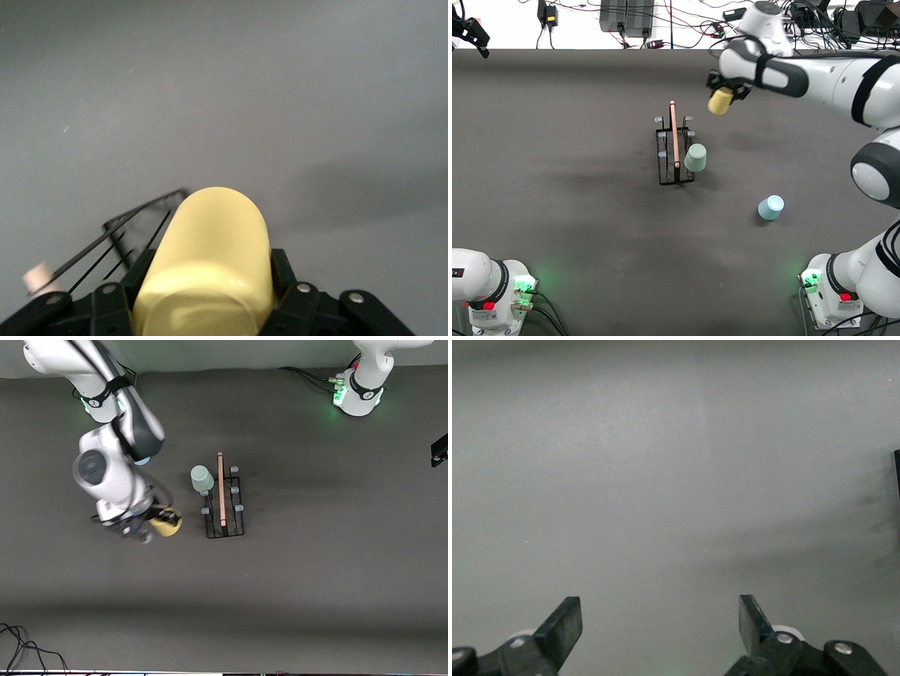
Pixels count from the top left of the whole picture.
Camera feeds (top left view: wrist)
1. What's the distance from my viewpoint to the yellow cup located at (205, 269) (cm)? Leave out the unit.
10.8
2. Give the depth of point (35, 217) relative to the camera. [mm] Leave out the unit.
401
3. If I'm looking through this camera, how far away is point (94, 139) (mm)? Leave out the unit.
361
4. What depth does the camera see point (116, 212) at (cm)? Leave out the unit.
37.9
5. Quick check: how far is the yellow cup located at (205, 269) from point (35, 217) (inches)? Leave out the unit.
16.0
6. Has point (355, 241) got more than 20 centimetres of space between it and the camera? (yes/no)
yes
